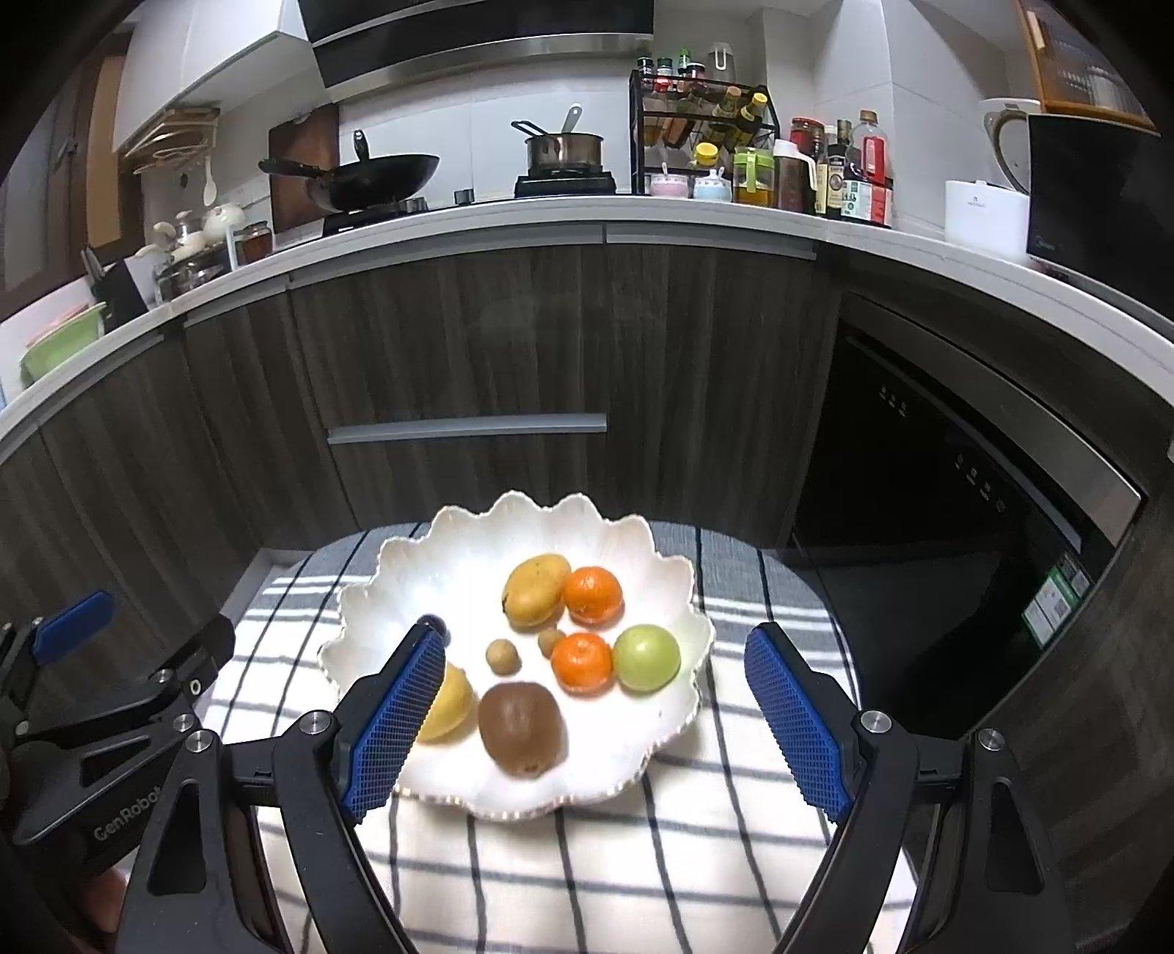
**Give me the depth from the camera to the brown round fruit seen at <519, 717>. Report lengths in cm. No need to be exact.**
The camera is 26 centimeters from the brown round fruit seen at <519, 717>.

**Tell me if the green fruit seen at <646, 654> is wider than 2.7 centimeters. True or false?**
True

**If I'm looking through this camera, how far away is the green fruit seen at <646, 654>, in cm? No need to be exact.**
The camera is 29 centimeters from the green fruit seen at <646, 654>.

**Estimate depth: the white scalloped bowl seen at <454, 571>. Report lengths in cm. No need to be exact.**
Roughly 39 centimeters.

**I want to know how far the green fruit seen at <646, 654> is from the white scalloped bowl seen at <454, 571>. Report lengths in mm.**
~196 millimeters

